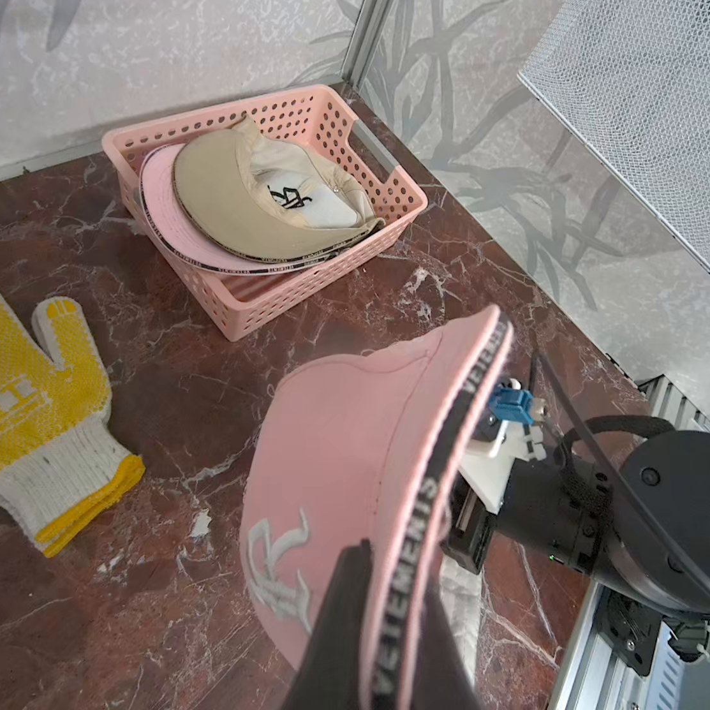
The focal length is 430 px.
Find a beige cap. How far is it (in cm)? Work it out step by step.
Pixel: (228, 203)
Edge pixels: (178, 154), (354, 243)
Apparent size = sqrt((354 - 178)**2 + (243 - 154)**2) = 197 px
Actual size ~ 18.0 cm
Depth = focal length * actual size / apparent size = 430 * 18.0 / 197 = 39.3 cm
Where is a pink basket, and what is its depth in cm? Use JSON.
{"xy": [305, 115], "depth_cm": 56.9}
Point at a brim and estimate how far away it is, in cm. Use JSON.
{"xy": [177, 233], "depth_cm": 36.7}
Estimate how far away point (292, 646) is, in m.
0.13
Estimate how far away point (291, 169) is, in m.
0.51
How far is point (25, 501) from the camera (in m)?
0.31
